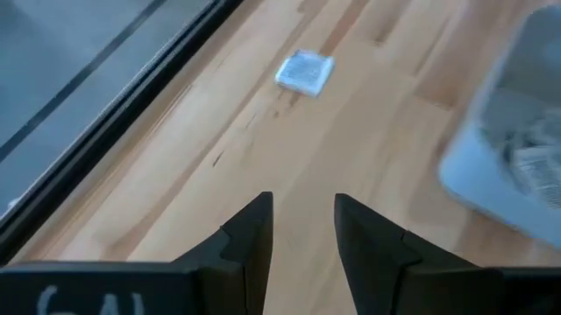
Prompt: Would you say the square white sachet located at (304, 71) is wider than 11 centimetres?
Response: No

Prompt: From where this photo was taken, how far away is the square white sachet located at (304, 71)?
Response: 30.4 centimetres

